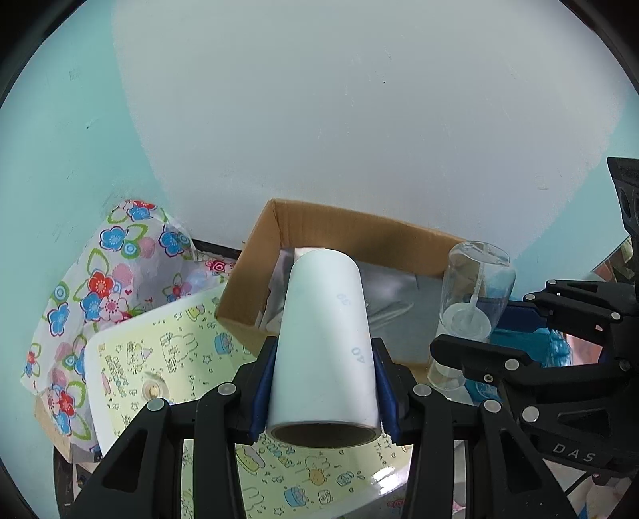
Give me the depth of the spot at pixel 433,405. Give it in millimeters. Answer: about 66 millimeters
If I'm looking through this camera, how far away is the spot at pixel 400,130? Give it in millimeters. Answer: about 241 millimeters
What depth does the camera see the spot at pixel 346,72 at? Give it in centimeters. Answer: about 19.1 centimeters
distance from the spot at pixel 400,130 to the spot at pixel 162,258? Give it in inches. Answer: about 21.3 inches
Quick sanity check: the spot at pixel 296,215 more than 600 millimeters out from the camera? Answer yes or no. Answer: no
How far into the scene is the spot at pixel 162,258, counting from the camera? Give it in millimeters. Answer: about 492 millimeters
